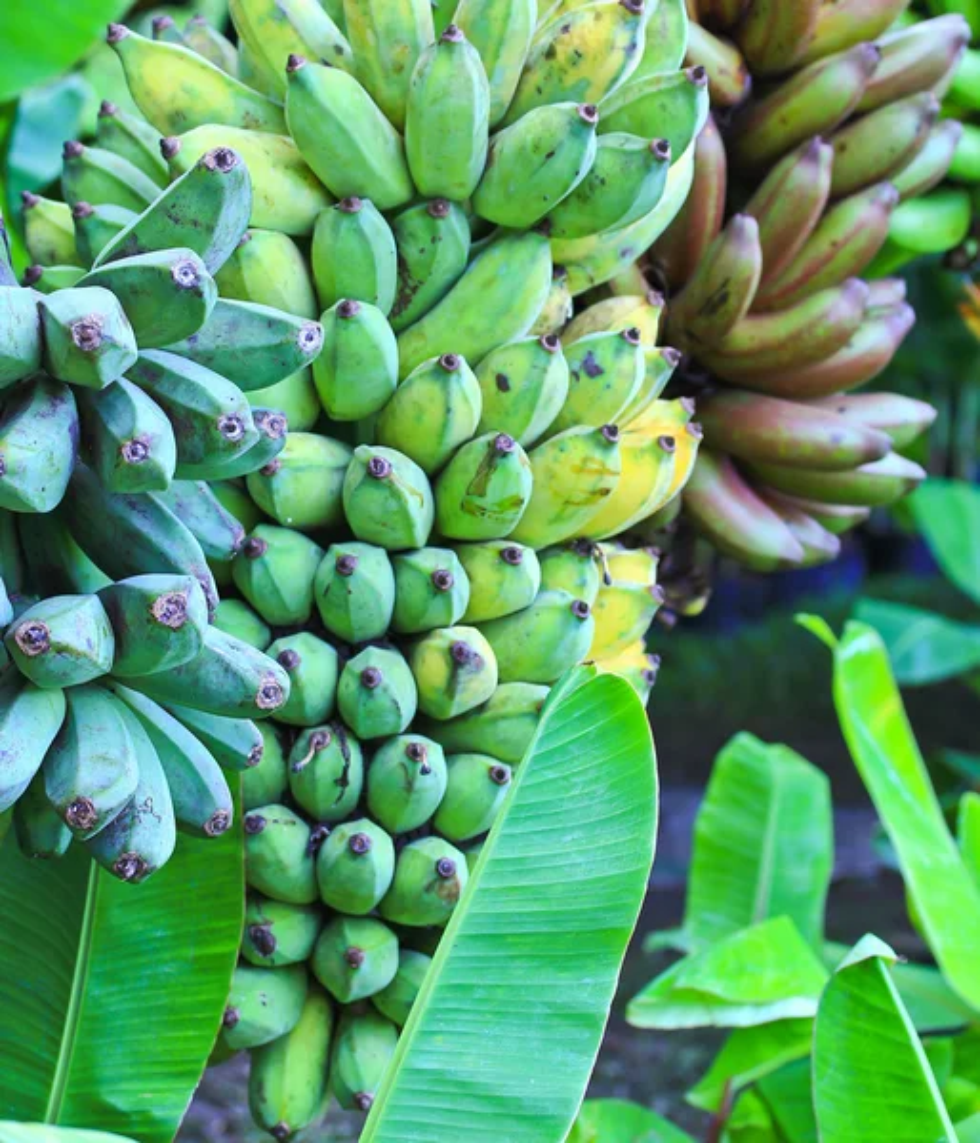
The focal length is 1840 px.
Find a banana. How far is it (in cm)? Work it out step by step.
Pixel: (788, 433)
Endpoints: (698, 416), (889, 450)
Size in pixels = sqrt((889 - 698)^2 + (450 - 416)^2) = 194 px
Actual size ≈ 11.9 cm
Distance = focal length * actual size / size in pixels = 1840 * 11.9 / 194 = 112.9 cm
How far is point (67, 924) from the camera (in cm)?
96.4
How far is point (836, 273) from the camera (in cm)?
114.5
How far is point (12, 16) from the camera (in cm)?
124.1
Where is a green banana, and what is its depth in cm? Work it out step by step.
Pixel: (187, 88)
Endpoints: (105, 39), (283, 130)
Size in pixels = sqrt((283 - 105)^2 + (130 - 39)^2) = 200 px
Actual size ≈ 10.6 cm
Distance = focal length * actual size / size in pixels = 1840 * 10.6 / 200 = 97.5 cm
